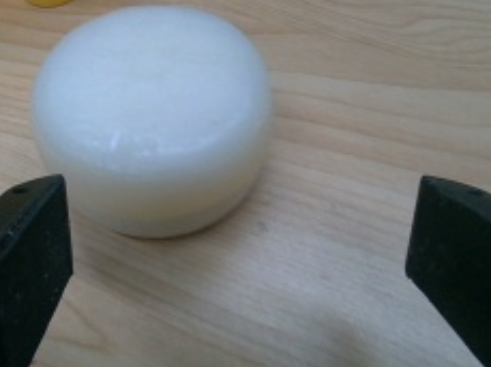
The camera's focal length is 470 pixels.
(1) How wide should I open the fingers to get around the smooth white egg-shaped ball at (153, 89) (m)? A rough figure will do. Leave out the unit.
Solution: 0.06
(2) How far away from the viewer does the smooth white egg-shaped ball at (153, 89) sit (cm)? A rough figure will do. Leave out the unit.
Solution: 12
